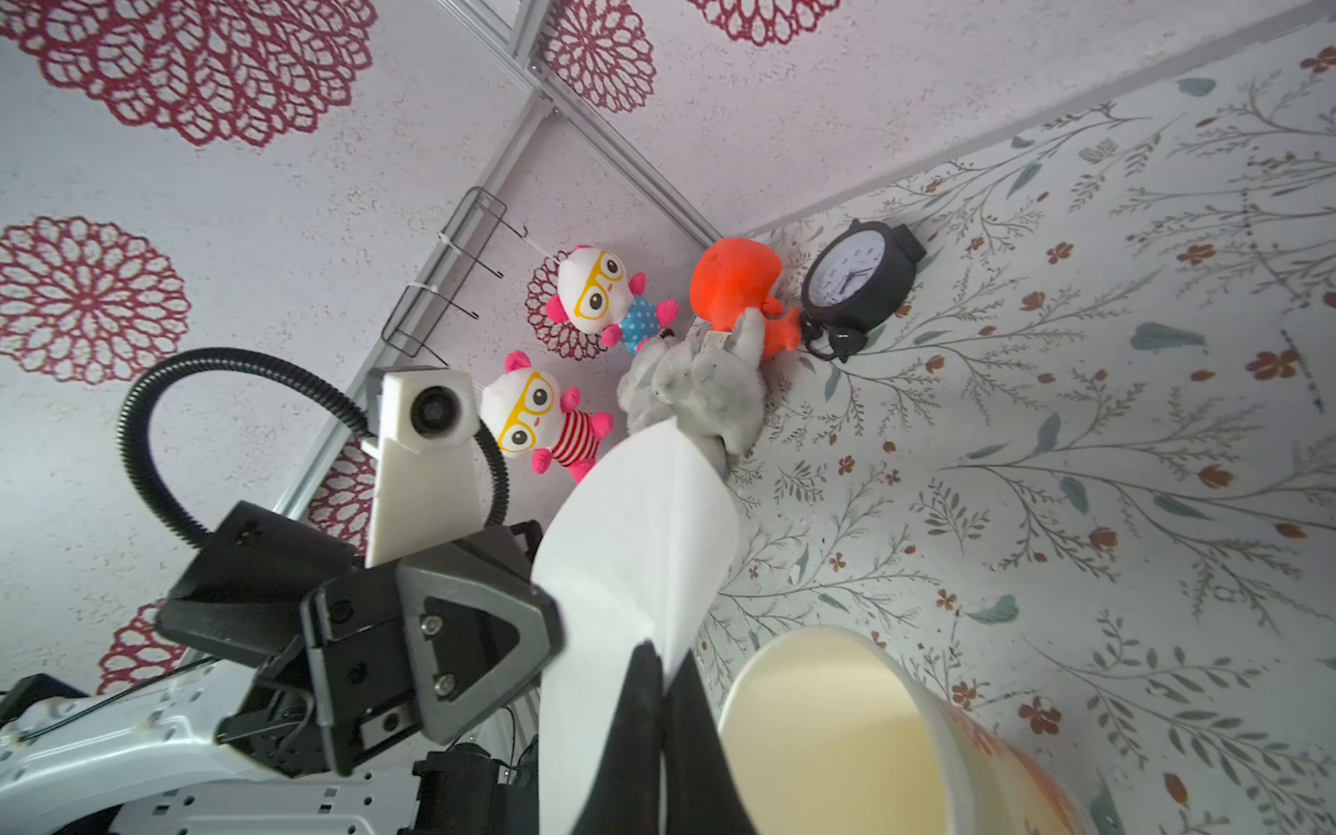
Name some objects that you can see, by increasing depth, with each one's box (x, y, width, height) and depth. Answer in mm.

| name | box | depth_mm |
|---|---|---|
| black alarm clock | [801, 221, 125, 141] | 450 |
| gray plush toy | [617, 309, 148, 166] | 481 |
| orange plush toy | [690, 239, 112, 120] | 571 |
| plush doll with glasses | [479, 351, 134, 132] | 636 |
| metal hook rack | [381, 186, 169, 181] | 676 |
| plush doll with glasses | [547, 246, 131, 108] | 692 |

